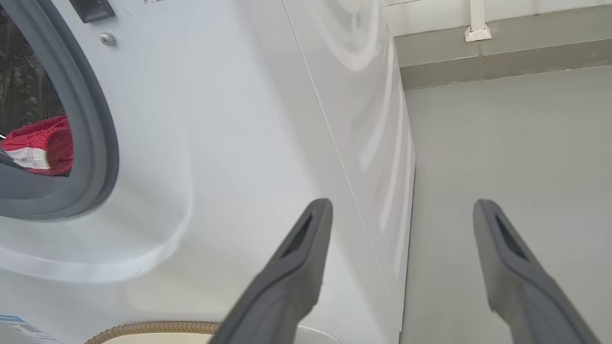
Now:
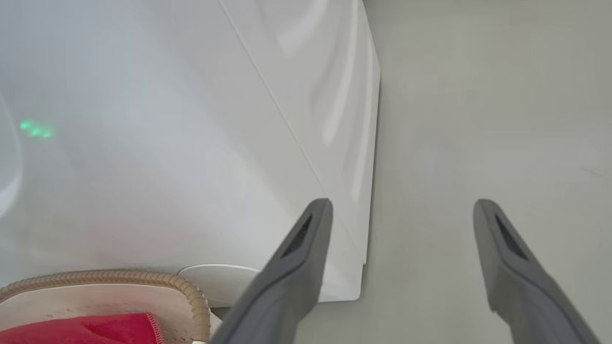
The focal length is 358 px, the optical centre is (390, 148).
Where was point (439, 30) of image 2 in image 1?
[468, 122]
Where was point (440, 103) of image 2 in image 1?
[468, 190]
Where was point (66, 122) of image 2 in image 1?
[228, 217]
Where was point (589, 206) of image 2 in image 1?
[597, 293]
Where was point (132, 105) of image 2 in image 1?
[277, 211]
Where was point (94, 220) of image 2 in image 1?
[210, 281]
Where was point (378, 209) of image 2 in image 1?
[412, 282]
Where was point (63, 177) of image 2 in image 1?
[206, 250]
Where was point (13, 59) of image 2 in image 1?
[214, 181]
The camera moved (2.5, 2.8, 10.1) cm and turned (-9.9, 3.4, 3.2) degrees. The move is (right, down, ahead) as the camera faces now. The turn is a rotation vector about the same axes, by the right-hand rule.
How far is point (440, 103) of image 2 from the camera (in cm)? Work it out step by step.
Same point in image 1: (468, 190)
Lens distortion: small
Without the rotation = (468, 190) rotated by (9.9, -3.4, -3.2) degrees = (446, 124)
Shift in y = 124 - 103 = 21 px
Pixels from centre = 124 - 148 = -24 px
Depth = (focal length * move down - pixels from centre * move ahead) / shift = (358 * 2.8 - (-24) * 10.1) / 21 = (1002.4 - (-242.4)) / 21 = 1244.8 / 21 = 59.3 cm
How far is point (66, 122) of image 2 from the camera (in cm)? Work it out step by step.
Same point in image 1: (228, 217)
Lens distortion: too large to triangulate
Estimated depth ~ 18.2 cm
